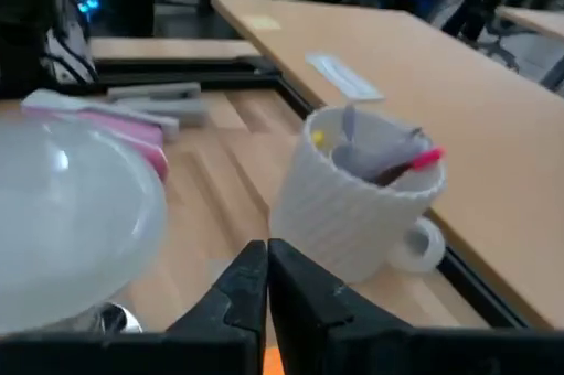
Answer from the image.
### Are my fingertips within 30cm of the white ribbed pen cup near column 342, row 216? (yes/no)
yes

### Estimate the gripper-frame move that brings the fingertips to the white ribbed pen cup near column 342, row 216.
right 6.8cm; down 5.2cm; forward 15.0cm

